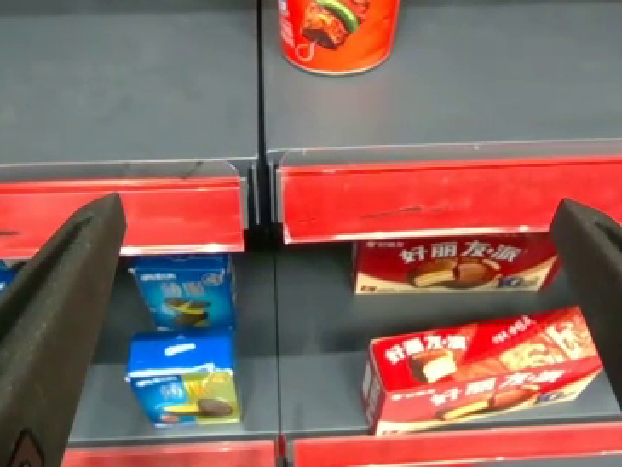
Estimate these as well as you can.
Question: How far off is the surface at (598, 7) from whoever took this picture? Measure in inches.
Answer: 15.7

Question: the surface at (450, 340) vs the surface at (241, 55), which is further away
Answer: surface at (450, 340)

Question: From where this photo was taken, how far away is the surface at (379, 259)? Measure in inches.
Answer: 23.9

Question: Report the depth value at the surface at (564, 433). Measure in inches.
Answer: 23.2

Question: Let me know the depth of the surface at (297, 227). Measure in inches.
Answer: 13.1

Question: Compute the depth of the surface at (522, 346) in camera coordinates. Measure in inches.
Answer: 20.4

